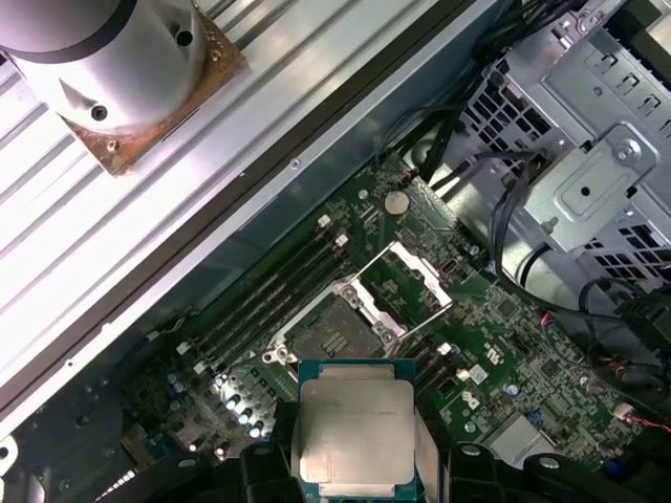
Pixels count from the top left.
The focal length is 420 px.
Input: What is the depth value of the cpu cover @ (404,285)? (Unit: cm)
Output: 33.6cm
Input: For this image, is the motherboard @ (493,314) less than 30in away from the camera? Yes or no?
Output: yes
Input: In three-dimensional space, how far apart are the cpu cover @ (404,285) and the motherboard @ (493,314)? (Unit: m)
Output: 0.075m
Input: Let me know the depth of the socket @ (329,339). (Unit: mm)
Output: 332mm
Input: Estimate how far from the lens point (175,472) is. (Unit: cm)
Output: 9.7cm
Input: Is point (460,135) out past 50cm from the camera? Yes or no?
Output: no
